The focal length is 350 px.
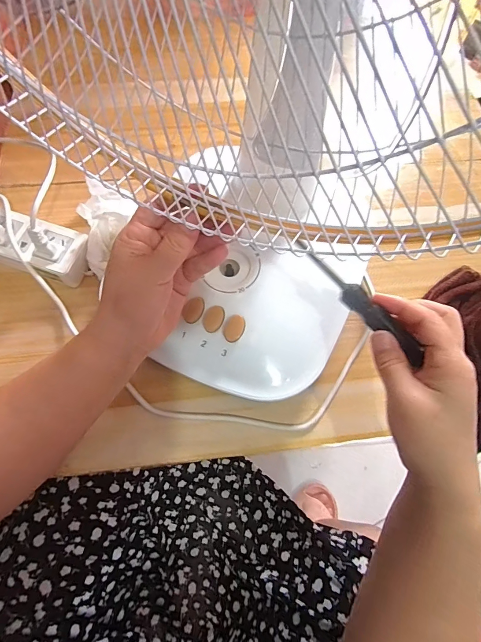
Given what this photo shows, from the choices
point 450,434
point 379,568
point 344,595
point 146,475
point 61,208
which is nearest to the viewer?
point 450,434

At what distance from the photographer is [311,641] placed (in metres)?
0.30

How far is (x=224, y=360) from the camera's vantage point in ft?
1.05

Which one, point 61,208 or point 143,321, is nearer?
point 143,321

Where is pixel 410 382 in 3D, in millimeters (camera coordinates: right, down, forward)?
(118, 43, 241)

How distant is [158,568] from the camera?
40.2 centimetres

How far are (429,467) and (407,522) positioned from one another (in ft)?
0.18

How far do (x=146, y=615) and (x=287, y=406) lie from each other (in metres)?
0.29

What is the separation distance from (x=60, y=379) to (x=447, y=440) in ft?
0.89

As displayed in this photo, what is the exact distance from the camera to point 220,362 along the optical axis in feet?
1.05

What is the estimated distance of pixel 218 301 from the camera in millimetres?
324

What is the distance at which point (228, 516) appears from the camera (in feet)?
1.40

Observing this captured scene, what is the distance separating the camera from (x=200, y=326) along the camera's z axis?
1.057ft

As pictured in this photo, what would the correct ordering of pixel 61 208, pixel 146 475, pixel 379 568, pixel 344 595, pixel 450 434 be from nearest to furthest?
1. pixel 450 434
2. pixel 379 568
3. pixel 344 595
4. pixel 146 475
5. pixel 61 208

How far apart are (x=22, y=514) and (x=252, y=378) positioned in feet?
0.82

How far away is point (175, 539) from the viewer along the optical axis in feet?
1.38

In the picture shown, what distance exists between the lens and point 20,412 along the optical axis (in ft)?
0.83

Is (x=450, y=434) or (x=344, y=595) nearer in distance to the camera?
(x=450, y=434)

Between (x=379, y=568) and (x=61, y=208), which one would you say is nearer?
(x=379, y=568)

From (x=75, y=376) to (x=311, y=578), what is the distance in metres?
0.29

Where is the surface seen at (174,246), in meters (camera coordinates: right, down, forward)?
(-0.047, -0.053, 0.247)

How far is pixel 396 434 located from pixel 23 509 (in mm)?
338

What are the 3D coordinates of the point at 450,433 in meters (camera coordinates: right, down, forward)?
(0.136, 0.073, 0.226)
